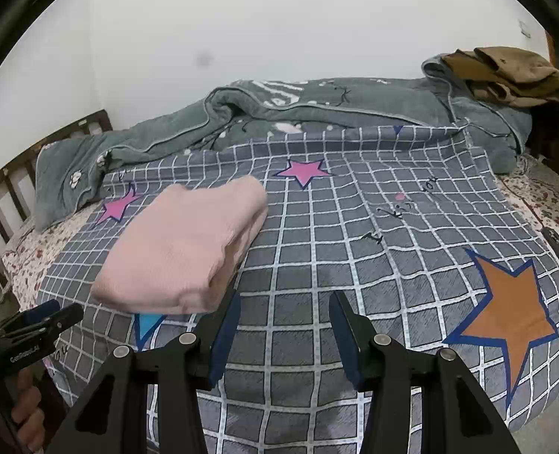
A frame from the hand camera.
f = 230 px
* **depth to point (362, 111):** 47.7 centimeters
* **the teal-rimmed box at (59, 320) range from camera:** not in view
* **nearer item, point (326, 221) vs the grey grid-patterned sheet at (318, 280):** the grey grid-patterned sheet at (318, 280)
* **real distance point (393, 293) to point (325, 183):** 26.8 centimeters
